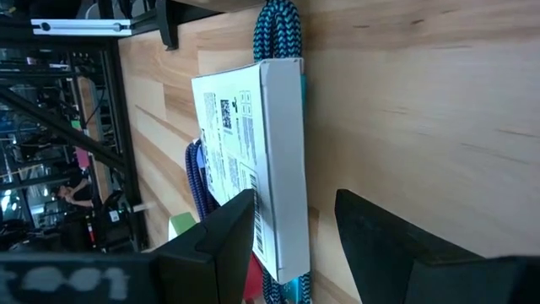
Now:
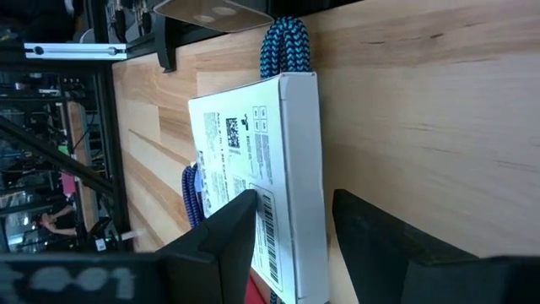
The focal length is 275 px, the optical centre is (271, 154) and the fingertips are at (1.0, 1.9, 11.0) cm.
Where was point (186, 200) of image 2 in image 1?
[189, 175]
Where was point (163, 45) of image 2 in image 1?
[165, 22]
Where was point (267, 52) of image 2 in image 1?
[260, 34]
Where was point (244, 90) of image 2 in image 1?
[233, 74]
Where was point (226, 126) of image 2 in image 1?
[221, 107]
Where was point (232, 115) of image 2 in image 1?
[225, 97]
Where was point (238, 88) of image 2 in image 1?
[228, 71]
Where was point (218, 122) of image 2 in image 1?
[214, 103]
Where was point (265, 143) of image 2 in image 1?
[250, 126]
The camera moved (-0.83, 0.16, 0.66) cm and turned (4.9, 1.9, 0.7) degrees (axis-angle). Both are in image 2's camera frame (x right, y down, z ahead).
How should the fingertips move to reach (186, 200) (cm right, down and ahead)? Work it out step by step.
Match in image 1: (189, 175)
Lens distortion: small
With the camera's turn undone = (189, 175) rotated by (-4.9, -1.9, -0.7) degrees = (178, 200)
Parallax in x = 178 - 186 = -8 px, too small to triangulate
Depth by eye ≈ 21.8 cm
Right of the camera = (x - centre x) × depth / focal length = (186 - 271) × 21.8 / 275 = -6.7 cm
Down from the camera = (y - centre y) × depth / focal length = (200 - 154) × 21.8 / 275 = 3.6 cm
From the fingertips = (right, down, depth) - fingertips = (-6.7, 3.6, 21.8) - (1.0, 1.9, 11.0) = (-7.7, 1.7, 10.8) cm
Would the fingertips close on that exact spot? no
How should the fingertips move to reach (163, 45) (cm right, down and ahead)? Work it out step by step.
Match in image 1: (165, 22)
Lens distortion: small
With the camera's turn undone = (165, 22) rotated by (-4.9, -1.9, -0.7) degrees = (157, 50)
Parallax in x = 157 - 163 = -6 px, too small to triangulate
Depth by eye ≈ 23.4 cm
Right of the camera ≈ -9.3 cm
Down from the camera ≈ -9.4 cm
From the fingertips = (right, down, depth) - fingertips = (-9.3, -9.4, 23.4) - (1.0, 1.9, 11.0) = (-10.3, -11.3, 12.4) cm
Would the fingertips close on that exact spot? no
